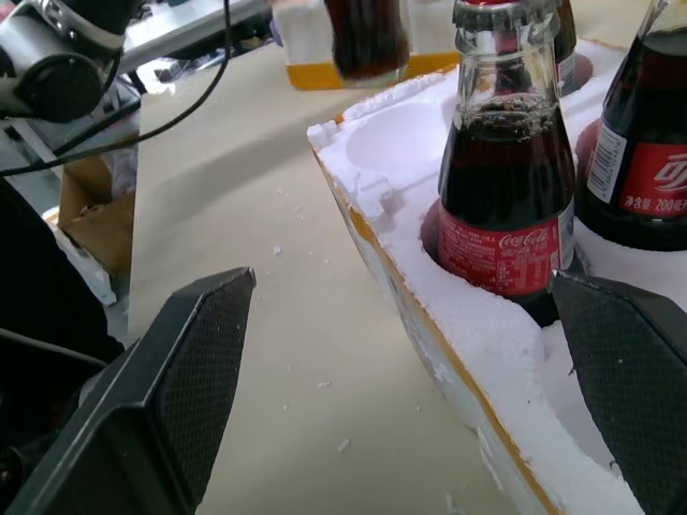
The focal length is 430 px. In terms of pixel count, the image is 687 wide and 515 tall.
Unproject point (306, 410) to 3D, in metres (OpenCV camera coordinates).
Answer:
(-0.018, 0.088, 0.246)

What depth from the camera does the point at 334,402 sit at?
0.24 metres

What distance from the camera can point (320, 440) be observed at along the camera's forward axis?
0.23 metres

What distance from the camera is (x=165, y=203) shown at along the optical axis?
448mm

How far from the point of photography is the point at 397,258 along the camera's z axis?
0.17m

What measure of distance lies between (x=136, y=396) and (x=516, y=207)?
0.12 meters

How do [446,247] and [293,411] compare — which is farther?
[293,411]

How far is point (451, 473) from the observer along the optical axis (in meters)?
0.20

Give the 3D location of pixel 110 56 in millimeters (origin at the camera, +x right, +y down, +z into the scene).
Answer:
(-186, -165, 340)

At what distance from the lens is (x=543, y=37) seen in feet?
0.39

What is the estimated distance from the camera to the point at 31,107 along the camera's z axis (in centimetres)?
32.3

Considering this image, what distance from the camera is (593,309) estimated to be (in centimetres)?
8.4

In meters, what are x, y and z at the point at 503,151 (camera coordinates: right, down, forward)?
(0.052, -0.033, 0.132)

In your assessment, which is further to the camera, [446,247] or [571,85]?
[571,85]

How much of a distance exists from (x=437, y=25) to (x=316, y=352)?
351mm

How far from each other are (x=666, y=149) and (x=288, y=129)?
1.323 ft

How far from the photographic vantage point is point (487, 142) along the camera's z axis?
13.3 cm

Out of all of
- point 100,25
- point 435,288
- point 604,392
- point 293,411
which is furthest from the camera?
point 100,25

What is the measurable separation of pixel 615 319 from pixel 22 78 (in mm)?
396

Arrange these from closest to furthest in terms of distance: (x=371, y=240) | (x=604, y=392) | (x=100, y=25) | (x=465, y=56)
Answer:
(x=604, y=392), (x=465, y=56), (x=371, y=240), (x=100, y=25)

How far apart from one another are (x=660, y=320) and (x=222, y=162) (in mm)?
462

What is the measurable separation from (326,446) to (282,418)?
0.108 feet
